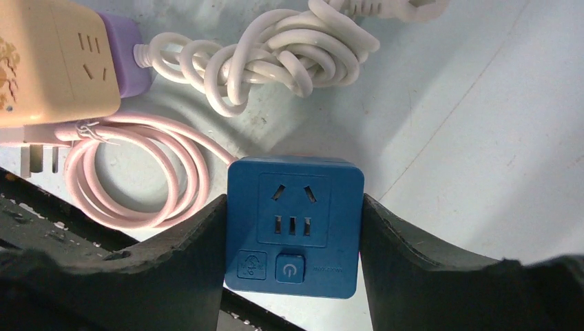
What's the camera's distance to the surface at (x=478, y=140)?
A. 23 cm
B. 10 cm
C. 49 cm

A. 23 cm

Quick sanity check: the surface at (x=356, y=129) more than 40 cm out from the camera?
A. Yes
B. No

B. No

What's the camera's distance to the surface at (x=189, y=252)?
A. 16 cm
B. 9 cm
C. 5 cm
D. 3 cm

B. 9 cm

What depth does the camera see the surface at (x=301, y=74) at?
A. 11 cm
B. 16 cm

B. 16 cm

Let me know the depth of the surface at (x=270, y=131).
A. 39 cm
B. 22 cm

B. 22 cm

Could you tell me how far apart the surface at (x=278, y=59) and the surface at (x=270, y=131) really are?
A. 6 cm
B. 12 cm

A. 6 cm

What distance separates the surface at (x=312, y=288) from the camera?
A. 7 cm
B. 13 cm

B. 13 cm

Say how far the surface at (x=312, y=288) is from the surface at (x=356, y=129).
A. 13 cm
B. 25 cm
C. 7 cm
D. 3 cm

A. 13 cm

